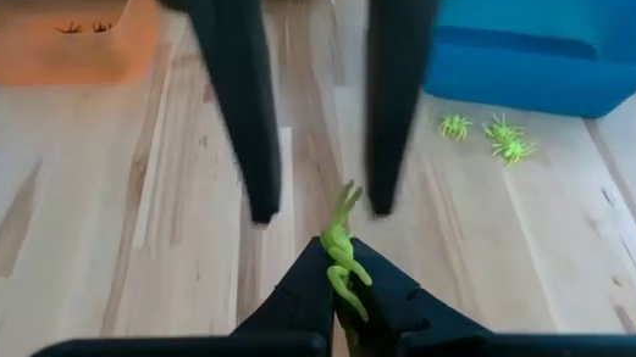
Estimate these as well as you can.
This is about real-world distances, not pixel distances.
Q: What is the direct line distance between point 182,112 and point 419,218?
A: 24.4 cm
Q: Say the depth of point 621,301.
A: 28.2 cm
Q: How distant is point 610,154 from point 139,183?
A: 41.1 cm
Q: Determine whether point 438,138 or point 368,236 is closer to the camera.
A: point 368,236
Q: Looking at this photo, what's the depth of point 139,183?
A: 34.3 cm
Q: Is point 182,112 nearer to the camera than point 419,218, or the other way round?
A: point 419,218
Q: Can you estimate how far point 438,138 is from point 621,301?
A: 18.0 cm
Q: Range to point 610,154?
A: 34.8 cm
